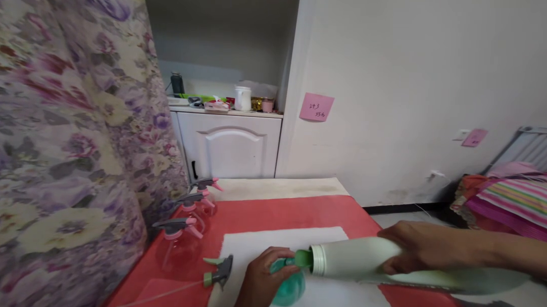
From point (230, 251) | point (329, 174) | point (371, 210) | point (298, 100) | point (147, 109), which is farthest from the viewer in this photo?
point (371, 210)

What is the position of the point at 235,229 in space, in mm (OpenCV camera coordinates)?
(-119, 321, 527)

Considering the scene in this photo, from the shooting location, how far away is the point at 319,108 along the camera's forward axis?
72.2 centimetres

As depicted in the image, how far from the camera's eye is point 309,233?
0.494m

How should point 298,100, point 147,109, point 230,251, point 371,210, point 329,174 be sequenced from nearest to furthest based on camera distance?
point 230,251, point 147,109, point 298,100, point 329,174, point 371,210

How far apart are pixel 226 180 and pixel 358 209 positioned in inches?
24.91

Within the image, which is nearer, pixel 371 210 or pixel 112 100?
pixel 112 100

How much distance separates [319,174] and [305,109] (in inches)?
18.53

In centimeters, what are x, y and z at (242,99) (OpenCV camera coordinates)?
(-13.1, -30.6, 71.6)

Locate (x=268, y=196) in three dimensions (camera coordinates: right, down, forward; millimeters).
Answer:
(-19, 250, 720)

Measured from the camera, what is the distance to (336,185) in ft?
2.797

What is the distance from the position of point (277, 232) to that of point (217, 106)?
63.1 cm

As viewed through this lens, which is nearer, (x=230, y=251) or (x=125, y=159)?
(x=230, y=251)

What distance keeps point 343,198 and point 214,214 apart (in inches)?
21.68

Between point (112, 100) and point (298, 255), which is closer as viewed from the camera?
point (298, 255)

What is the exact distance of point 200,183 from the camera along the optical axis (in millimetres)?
519

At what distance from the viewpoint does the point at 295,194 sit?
73.9cm

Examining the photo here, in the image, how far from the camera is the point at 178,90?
82.6 centimetres

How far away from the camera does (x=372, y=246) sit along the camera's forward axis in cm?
23.7

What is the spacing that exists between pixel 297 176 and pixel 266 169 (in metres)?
0.183

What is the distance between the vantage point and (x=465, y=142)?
949 mm

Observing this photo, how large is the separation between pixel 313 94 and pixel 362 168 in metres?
0.678

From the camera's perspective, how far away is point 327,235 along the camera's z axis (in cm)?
49.3
